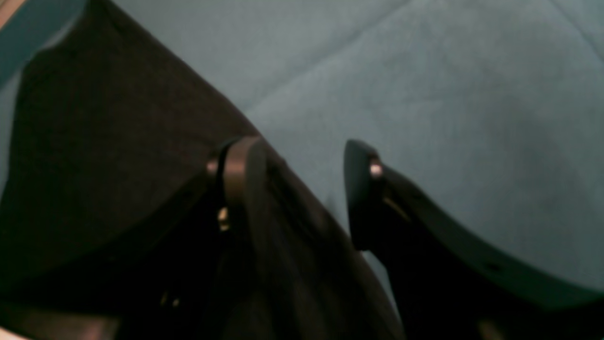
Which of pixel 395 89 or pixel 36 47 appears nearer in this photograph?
pixel 395 89

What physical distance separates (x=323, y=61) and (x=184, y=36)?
10.4 cm

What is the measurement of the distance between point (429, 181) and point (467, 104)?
51mm

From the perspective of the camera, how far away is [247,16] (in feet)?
0.599

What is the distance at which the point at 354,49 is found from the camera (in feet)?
0.547

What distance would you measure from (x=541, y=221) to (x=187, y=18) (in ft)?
0.836

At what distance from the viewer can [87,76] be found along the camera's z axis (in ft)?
0.625

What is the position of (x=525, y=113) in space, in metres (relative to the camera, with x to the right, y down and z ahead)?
(0.124, -0.032, 0.141)

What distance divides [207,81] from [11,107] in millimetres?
165

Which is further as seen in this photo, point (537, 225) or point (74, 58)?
point (74, 58)

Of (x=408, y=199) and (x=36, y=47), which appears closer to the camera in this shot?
(x=408, y=199)

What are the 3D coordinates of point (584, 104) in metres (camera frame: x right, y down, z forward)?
(0.153, -0.036, 0.137)

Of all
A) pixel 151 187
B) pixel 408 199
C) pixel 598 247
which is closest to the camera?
pixel 408 199

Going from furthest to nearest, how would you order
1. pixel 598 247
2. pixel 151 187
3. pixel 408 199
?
1. pixel 151 187
2. pixel 598 247
3. pixel 408 199

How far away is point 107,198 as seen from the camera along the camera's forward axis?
0.561 ft

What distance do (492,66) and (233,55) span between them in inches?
6.39

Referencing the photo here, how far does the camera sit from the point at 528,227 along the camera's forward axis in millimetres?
130

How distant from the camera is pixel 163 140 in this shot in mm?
172

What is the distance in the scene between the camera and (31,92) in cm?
19.7

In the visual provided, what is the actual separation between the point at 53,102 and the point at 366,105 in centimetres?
22.8

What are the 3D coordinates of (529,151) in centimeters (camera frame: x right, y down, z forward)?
(12.2, -1.0, 13.7)

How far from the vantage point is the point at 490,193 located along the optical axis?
0.137 metres

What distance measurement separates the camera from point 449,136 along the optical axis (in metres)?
0.146
